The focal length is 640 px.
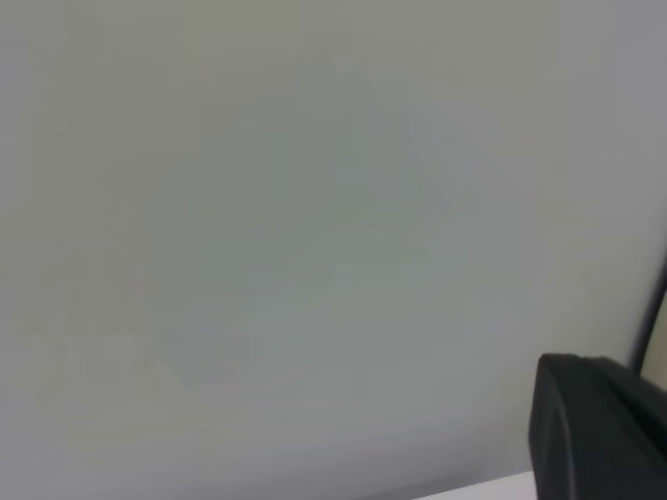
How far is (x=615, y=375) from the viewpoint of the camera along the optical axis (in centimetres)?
11.4

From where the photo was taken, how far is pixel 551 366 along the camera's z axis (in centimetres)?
12.0

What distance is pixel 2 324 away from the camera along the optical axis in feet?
1.581

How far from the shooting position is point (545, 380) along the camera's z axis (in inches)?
4.54

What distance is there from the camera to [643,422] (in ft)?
0.325

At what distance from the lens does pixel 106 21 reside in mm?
404

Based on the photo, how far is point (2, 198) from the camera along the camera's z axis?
0.438 meters

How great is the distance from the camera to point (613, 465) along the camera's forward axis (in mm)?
84

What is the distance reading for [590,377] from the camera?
0.113 metres

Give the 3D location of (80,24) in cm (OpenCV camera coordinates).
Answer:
(-16.2, -14.6, 40.3)
